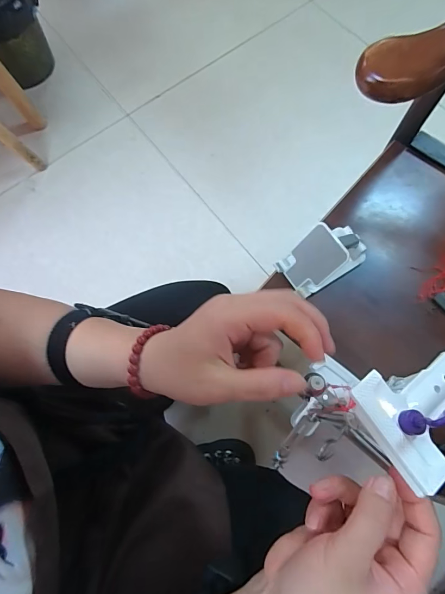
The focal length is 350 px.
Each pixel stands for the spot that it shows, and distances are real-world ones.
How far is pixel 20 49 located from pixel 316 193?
970 mm

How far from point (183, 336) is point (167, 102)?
111.3 centimetres

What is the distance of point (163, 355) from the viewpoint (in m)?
0.26

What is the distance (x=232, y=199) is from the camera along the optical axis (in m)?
1.01

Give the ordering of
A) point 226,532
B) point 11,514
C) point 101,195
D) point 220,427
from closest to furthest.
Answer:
point 11,514 < point 226,532 < point 220,427 < point 101,195

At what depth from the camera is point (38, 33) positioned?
42.24 inches

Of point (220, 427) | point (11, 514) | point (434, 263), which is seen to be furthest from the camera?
point (220, 427)

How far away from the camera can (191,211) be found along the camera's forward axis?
3.333 feet

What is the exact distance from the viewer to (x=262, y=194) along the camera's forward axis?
1.01 meters

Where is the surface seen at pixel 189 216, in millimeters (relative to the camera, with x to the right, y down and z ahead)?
(-95, -232, 1008)

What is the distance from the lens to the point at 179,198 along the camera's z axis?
103.4 centimetres

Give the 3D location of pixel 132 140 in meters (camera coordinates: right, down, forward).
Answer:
(-0.284, -0.495, 1.113)

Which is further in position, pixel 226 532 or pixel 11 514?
pixel 226 532

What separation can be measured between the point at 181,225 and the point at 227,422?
545 mm

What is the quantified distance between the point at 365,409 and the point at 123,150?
110.0 cm

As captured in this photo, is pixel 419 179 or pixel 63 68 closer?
pixel 419 179

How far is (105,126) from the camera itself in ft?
3.71

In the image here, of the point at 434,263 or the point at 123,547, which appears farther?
the point at 434,263

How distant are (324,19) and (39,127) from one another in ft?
3.38

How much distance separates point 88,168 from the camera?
3.552ft

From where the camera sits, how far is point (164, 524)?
0.42 m

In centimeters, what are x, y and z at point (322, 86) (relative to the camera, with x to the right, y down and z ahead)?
(31.9, -67.1, 113.0)

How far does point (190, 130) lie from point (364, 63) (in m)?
0.85
